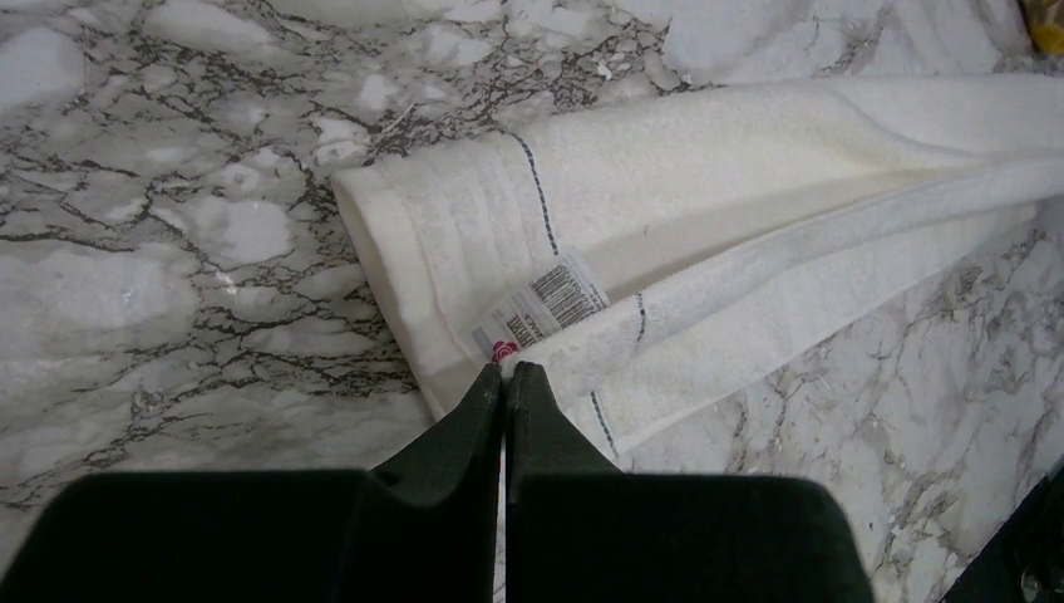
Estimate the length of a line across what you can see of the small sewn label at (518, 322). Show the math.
Physical size ≈ 5.2 cm
Endpoints: (478, 349), (592, 276)
Apparent size = sqrt((592 - 478)^2 + (349 - 276)^2) = 135 px
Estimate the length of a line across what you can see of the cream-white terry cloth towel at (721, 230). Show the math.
Physical size ≈ 15.6 cm
Endpoints: (688, 93), (758, 379)
Apparent size = sqrt((758 - 688)^2 + (379 - 93)^2) = 294 px
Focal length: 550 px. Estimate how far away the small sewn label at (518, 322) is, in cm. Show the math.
Depth = focal length * physical size / apparent size = 550 * 5.2 / 135 = 21.2 cm
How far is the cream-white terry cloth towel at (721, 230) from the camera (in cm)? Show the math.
Depth = focal length * physical size / apparent size = 550 * 15.6 / 294 = 29.2 cm
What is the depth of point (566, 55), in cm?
24.8
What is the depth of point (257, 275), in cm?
18.2
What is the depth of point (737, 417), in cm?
29.4
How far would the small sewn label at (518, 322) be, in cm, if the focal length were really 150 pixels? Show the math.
Depth = focal length * physical size / apparent size = 150 * 5.2 / 135 = 5.8 cm
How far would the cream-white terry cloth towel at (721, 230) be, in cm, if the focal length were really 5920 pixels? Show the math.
Depth = focal length * physical size / apparent size = 5920 * 15.6 / 294 = 314.1 cm
